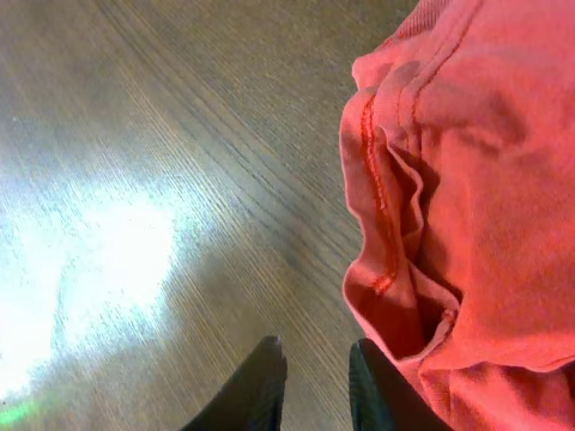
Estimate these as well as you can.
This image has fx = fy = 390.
1. Which has the larger distance to the camera, the spot at pixel column 42, row 320 or the stitched hem at column 369, row 156? (Use 'skip' if it's out of view.)
the spot at pixel column 42, row 320
